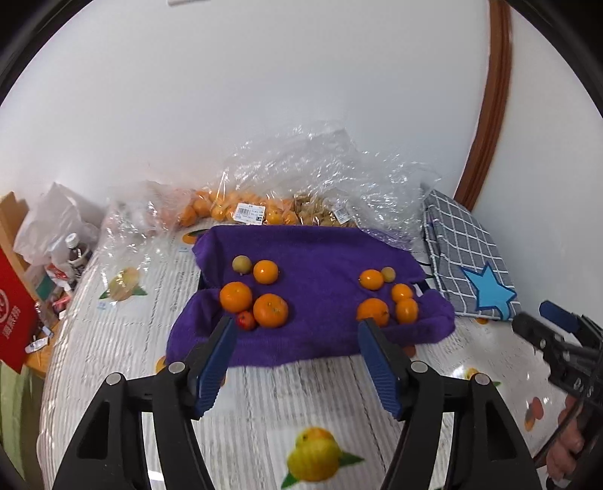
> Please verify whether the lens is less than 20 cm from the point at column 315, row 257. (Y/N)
N
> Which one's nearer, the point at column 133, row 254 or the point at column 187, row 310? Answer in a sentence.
The point at column 187, row 310 is the nearer one.
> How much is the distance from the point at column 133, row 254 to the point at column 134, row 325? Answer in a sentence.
They're about 12.0 cm apart.
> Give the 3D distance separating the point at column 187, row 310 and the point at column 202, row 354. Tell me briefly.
Close to 18.3 cm.
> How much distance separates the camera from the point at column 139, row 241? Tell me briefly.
About 30.5 cm.
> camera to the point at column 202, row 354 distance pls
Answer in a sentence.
It's 7.9 cm away.
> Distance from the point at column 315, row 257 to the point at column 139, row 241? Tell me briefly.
Just about 29.1 cm.
